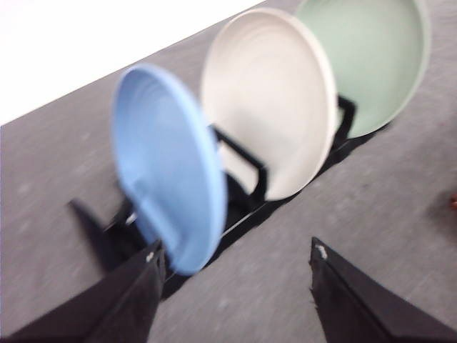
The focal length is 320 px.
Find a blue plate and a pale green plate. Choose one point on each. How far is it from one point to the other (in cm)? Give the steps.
Blue plate: pixel (172, 179), depth ≈ 35.8 cm
Pale green plate: pixel (375, 41), depth ≈ 40.6 cm
Offset across the image ≈ 29.7 cm
Depth offset = 40.6 − 35.8 = 4.8 cm
Straight-line distance = √(offset across the image² + depth offset²) = √(29.7² + 4.8²) = 30.1 cm
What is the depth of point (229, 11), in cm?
77.0
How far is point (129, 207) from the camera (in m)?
0.38
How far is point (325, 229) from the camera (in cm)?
37.5
